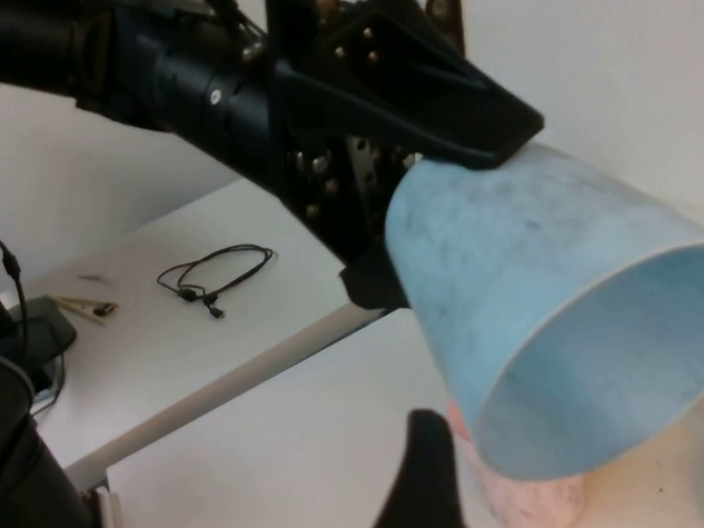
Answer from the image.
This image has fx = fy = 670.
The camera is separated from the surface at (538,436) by 6.9 inches.
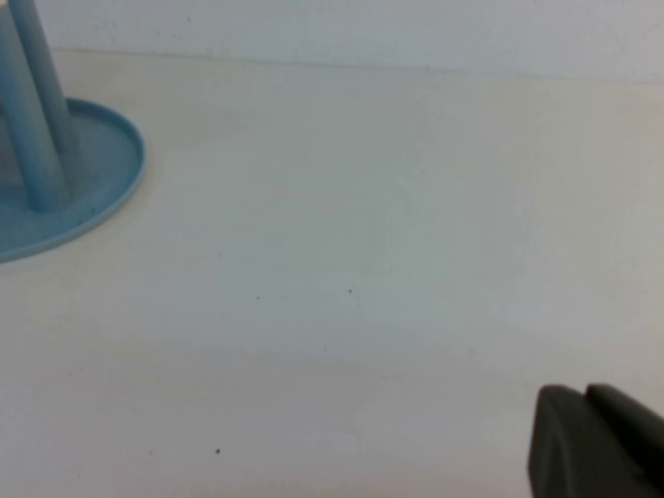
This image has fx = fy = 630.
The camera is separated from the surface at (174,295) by 13.7 inches.
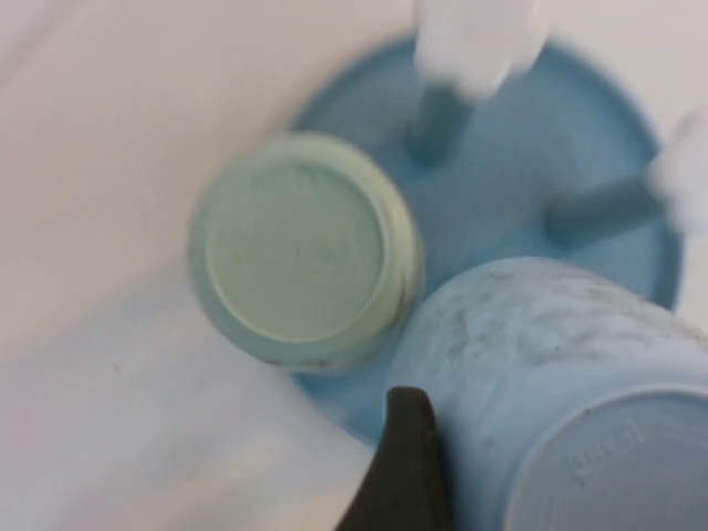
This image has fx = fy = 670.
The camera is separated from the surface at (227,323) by 6.3 inches.
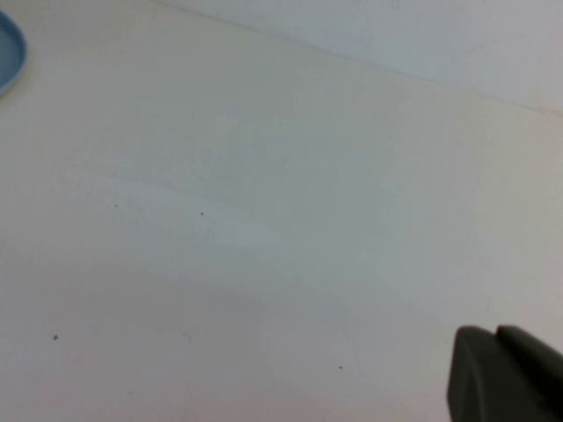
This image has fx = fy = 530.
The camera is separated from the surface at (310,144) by 17.2 inches.
